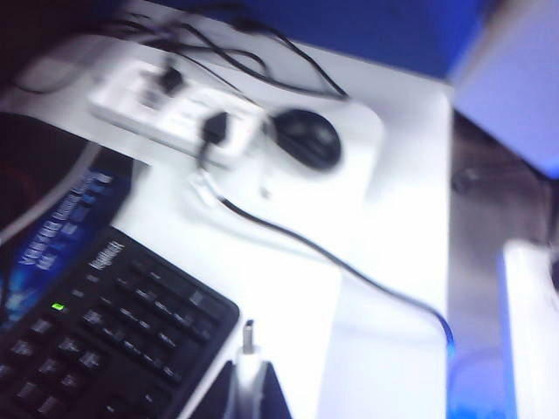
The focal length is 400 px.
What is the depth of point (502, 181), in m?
1.469
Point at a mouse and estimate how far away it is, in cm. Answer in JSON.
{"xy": [303, 138], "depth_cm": 47.2}
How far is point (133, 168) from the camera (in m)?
0.439
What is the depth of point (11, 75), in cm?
49.4
